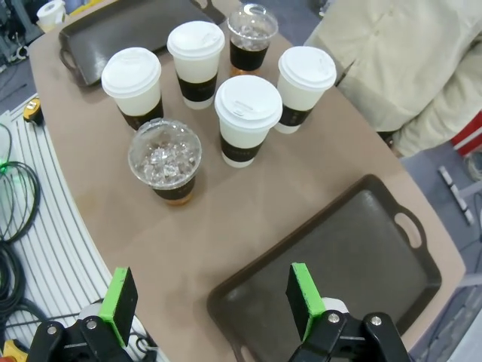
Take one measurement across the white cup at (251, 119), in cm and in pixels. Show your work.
Real span: about 8.4 cm
Endpoints: (219, 124), (280, 115)
Apparent span = sqrt((280 - 219)^2 + (124 - 115)^2) = 62 px
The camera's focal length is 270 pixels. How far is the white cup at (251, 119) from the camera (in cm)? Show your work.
Distance = focal length * real span / apparent span = 270 * 8.4 / 62 = 36.6 cm
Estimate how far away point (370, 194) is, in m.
0.491
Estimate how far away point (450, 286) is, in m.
0.447
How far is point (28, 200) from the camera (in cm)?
55.7
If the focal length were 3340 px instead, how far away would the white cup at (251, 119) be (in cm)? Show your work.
Distance = focal length * real span / apparent span = 3340 * 8.4 / 62 = 452.5 cm
